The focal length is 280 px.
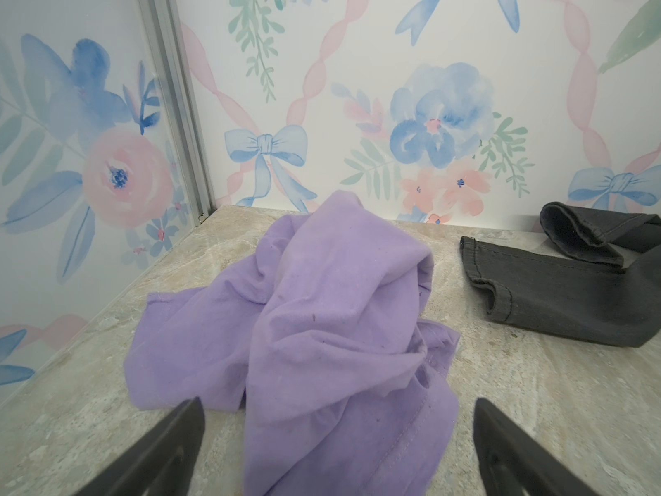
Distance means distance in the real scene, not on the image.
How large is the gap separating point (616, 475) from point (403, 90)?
1.423 ft

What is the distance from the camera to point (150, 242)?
42.4 cm

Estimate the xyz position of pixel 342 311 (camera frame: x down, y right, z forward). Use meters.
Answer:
(0.036, 0.007, 0.169)

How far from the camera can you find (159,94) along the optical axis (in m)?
0.42

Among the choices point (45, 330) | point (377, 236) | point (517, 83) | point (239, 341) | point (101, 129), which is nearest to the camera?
point (377, 236)

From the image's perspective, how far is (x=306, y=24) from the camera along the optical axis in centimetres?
39.0

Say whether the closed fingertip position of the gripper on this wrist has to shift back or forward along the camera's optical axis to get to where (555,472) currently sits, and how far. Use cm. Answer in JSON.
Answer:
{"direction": "back", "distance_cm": 3.2}

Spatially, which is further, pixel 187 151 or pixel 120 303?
pixel 187 151

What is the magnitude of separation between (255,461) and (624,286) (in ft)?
1.29

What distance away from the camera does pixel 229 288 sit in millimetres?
263

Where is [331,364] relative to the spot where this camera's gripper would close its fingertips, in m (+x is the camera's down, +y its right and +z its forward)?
(0.005, -0.001, 0.054)

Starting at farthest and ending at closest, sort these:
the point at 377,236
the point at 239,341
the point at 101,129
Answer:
the point at 101,129
the point at 239,341
the point at 377,236

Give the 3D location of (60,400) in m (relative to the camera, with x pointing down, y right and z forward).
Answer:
(0.108, -0.205, 0.212)

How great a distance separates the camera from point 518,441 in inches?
2.76

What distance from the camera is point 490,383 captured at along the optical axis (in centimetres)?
22.8

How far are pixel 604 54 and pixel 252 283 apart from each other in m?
0.52

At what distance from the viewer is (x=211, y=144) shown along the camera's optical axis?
486 millimetres

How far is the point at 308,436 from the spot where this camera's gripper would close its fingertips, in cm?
8.7

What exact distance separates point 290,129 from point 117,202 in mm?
261

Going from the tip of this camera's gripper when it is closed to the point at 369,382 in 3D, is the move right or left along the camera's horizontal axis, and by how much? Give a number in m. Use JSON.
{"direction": "right", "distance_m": 0.020}

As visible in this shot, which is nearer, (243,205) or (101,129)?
(101,129)

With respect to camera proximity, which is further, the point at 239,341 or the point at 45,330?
the point at 45,330

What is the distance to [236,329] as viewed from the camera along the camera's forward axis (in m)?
0.24

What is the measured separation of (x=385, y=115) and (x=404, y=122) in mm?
31

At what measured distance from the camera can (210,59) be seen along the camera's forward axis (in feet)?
1.40

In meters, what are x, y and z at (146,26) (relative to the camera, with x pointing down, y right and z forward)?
(-0.279, -0.248, 0.386)

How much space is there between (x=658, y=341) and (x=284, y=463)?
37.2cm
